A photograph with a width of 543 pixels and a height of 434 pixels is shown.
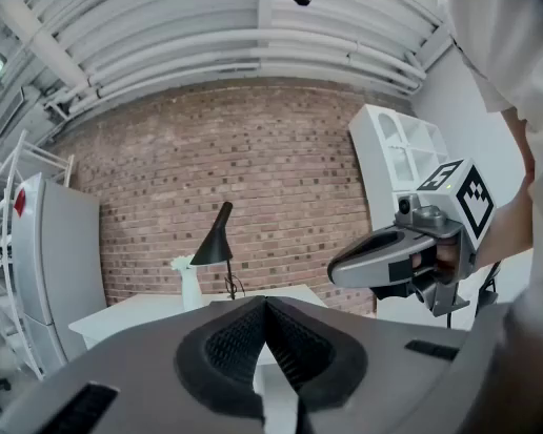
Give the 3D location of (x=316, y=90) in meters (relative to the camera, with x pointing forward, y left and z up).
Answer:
(1.321, -0.459, 1.259)

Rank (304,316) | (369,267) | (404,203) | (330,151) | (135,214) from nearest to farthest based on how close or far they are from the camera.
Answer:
(304,316) < (369,267) < (404,203) < (135,214) < (330,151)

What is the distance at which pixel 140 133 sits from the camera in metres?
1.027

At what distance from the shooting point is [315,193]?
1.147 meters

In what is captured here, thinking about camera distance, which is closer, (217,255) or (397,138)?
(217,255)

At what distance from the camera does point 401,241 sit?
0.136 m

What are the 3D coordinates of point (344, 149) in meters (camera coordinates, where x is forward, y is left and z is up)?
(1.244, -0.629, 0.575)

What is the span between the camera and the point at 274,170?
1130mm

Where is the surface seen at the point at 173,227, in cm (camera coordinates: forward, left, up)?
(98.4, 68.1, -7.2)

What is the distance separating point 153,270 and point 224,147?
41.28 inches

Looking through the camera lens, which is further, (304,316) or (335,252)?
(335,252)

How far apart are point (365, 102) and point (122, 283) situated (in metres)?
2.873

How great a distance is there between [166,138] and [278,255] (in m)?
1.268

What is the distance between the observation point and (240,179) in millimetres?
1087

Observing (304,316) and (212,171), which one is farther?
(212,171)

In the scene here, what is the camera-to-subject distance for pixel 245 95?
47.32 inches

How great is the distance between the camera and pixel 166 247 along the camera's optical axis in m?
0.962

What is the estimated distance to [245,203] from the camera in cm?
107.0

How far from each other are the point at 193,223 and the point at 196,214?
0.203 ft

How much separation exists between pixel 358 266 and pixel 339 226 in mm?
1096

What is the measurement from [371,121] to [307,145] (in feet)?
1.689

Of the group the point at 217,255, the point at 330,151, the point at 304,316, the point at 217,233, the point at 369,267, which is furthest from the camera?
the point at 330,151

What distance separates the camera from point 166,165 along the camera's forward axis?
102.8 centimetres
